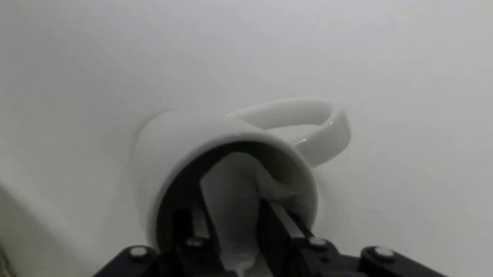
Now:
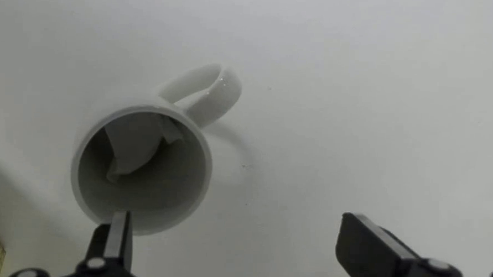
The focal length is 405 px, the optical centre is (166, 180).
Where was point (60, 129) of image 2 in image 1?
[93, 162]
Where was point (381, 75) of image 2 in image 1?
[463, 93]
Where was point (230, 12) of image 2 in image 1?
[289, 25]
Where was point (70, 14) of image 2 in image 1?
[107, 32]
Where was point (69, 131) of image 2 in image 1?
[105, 165]
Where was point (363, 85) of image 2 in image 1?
[442, 106]
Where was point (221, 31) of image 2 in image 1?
[278, 47]
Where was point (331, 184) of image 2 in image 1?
[403, 220]
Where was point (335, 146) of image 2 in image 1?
[408, 176]
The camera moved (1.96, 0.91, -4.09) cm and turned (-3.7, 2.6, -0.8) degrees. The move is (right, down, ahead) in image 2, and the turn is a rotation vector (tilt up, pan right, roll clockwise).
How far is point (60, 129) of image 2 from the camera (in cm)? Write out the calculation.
Same point in image 1: (93, 162)
Lens distortion: small
Without the rotation = (93, 162) rotated by (3.7, -2.6, 0.8) degrees = (74, 134)
Disparity in x = 74 - 60 = 14 px
Pixels from centre = 74 - 166 = -92 px
Depth = (focal length · move right - pixels from centre · move ahead) / disparity = (405 · 1.96 - (-92) · (-4.09)) / 14 = (793.8 - 376.28) / 14 = 417.52 / 14 = 29.8 cm
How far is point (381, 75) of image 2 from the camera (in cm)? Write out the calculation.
Same point in image 1: (463, 93)
Lens distortion: small
Without the rotation = (463, 93) rotated by (3.7, -2.6, 0.8) degrees = (441, 72)
Disparity in x = 441 - 381 = 60 px
Pixels from centre = 441 - 166 = 275 px
Depth = (focal length · move right - pixels from centre · move ahead) / disparity = (405 · 1.96 - 275 · (-4.09)) / 60 = (793.8 - (-1124.75)) / 60 = 1918.55 / 60 = 32.0 cm
